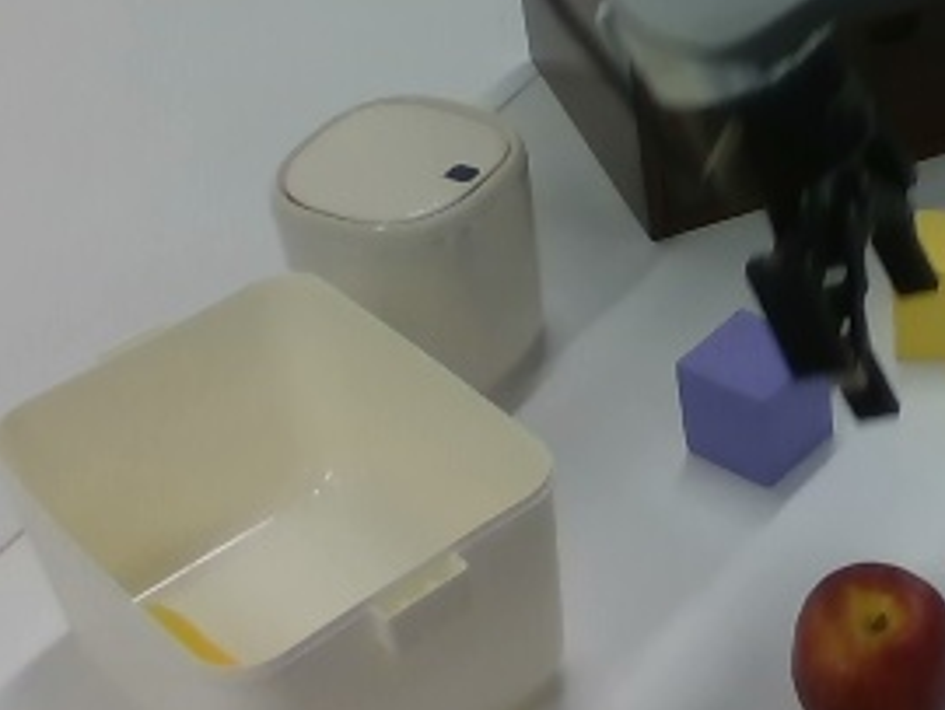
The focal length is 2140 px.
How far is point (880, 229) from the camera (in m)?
1.001
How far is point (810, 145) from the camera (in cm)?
89.2
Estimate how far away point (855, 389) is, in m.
0.924
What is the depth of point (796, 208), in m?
0.903
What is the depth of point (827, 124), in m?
0.893
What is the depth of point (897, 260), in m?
1.007
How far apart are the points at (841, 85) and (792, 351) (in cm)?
11.4
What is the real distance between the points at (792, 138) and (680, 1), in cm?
17.3
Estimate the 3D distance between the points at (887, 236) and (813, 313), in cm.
12.3
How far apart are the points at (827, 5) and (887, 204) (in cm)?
26.2
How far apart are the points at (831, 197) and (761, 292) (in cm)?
5.9
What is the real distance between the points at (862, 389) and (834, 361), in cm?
3.5
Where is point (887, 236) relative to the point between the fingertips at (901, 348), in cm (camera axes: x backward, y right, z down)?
-2.2, -0.5, -5.0
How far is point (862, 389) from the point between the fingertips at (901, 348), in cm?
6.1
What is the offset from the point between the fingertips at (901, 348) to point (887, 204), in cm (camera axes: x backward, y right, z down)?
0.7, -0.7, -6.6
